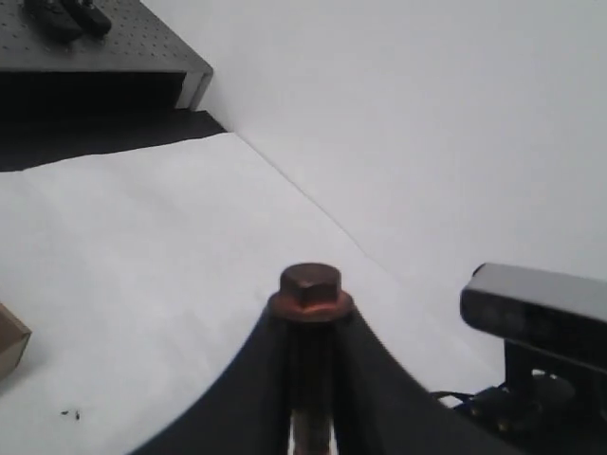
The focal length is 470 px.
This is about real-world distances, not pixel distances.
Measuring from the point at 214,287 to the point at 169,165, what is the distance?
209 mm

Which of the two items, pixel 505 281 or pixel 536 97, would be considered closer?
pixel 505 281

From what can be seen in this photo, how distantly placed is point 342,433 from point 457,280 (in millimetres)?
604

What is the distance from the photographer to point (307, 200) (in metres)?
0.768

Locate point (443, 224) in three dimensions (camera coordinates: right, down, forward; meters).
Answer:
(0.192, 0.023, 0.648)

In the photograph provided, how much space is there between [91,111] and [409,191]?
0.454 metres

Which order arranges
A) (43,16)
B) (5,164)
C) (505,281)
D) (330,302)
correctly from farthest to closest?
(43,16) → (5,164) → (505,281) → (330,302)

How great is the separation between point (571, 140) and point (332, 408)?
540 mm

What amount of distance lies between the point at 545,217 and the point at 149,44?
0.633m

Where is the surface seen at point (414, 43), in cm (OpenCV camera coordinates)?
(14.3, -21.2, 60.8)

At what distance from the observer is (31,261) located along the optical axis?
1.408ft

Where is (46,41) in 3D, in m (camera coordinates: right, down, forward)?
(-0.326, -0.211, 0.600)

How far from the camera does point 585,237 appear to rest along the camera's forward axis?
0.557 metres

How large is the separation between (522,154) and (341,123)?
0.249 metres

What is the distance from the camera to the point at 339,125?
2.292ft

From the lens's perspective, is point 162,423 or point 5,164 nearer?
point 162,423

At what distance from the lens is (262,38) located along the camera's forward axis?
736 mm

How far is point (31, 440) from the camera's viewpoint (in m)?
0.328

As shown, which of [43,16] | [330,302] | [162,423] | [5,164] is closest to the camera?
[330,302]

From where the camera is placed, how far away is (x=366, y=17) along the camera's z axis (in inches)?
25.01

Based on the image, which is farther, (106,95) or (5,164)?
(106,95)

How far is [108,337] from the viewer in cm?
41.5

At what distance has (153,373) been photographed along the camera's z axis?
0.412 metres
